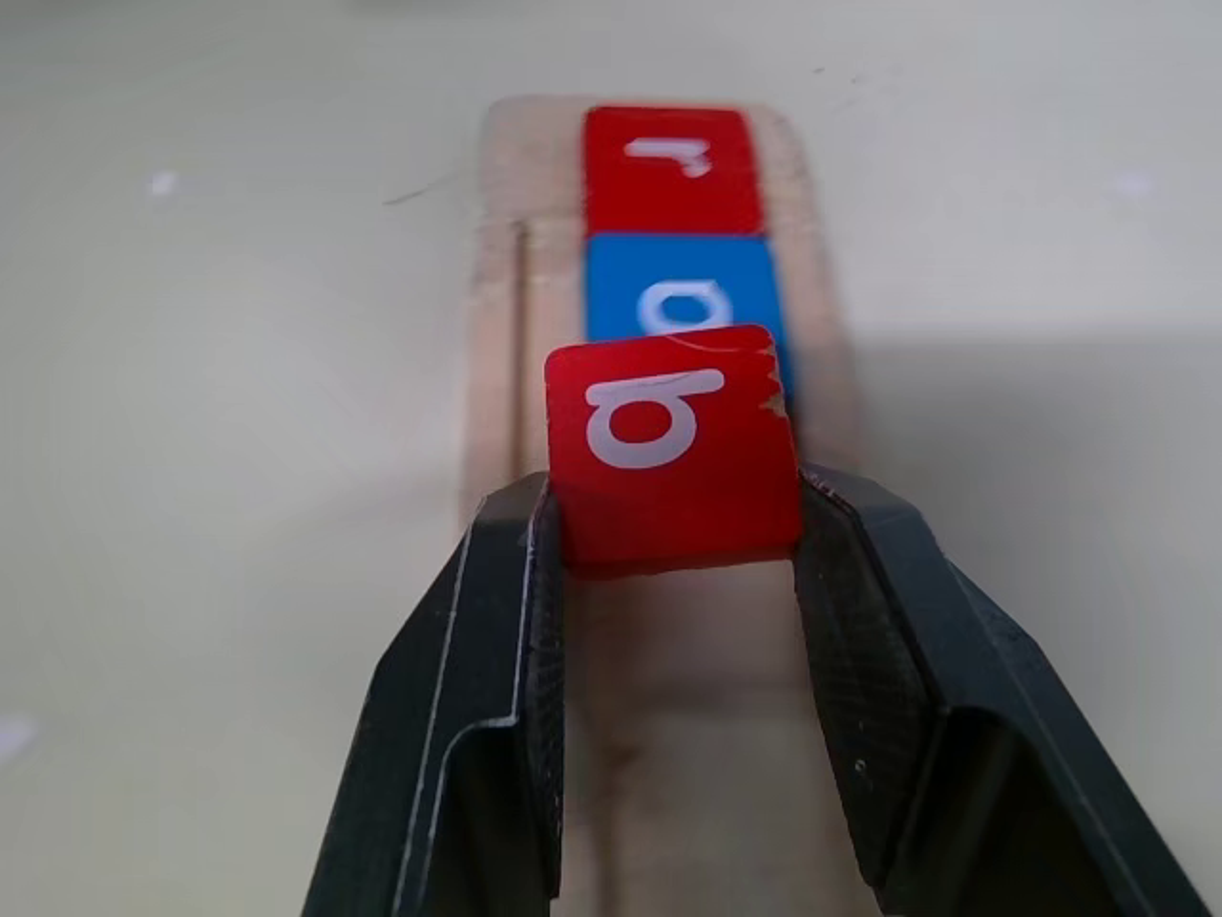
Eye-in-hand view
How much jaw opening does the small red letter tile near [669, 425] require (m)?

0.03 m

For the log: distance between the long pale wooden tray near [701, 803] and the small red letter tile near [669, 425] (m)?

0.05 m

